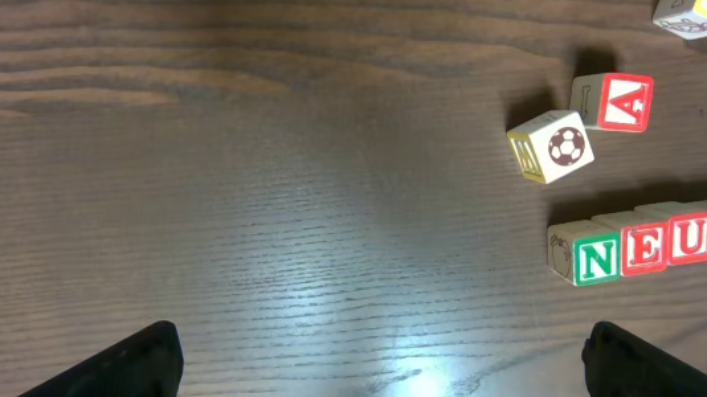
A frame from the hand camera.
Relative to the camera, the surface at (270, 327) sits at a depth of 26.5 centimetres.
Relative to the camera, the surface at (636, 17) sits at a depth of 24.5 centimetres.
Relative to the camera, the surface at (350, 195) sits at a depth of 25.3 centimetres.
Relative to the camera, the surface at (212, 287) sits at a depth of 25.7 centimetres.
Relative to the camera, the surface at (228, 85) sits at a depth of 23.7 centimetres.
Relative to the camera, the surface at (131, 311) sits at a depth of 25.7 centimetres.
